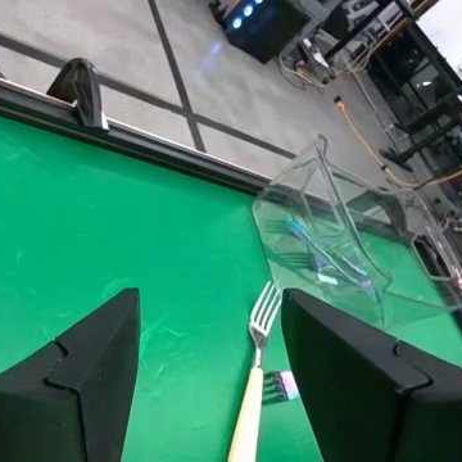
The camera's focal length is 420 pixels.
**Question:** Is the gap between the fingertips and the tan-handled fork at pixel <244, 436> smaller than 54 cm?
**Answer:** yes

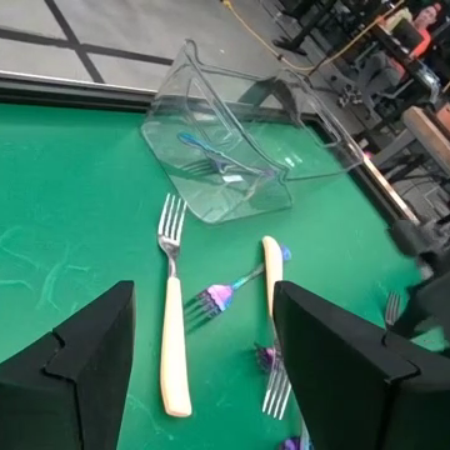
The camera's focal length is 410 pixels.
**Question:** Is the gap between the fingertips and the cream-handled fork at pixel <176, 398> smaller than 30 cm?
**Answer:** yes

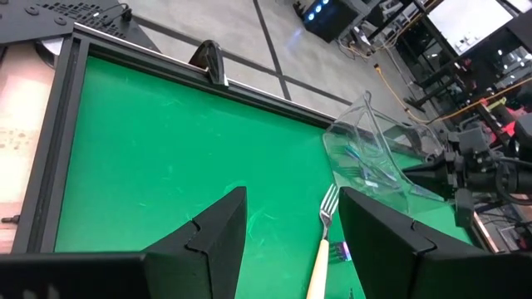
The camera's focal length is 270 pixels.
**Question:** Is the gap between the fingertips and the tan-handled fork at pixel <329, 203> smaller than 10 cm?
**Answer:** no

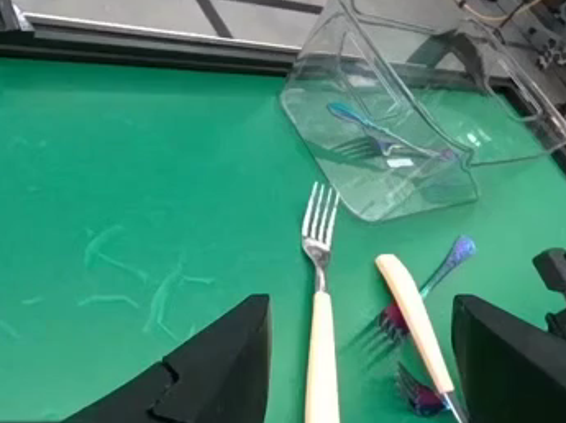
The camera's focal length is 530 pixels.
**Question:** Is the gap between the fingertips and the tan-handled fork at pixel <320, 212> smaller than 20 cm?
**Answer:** no

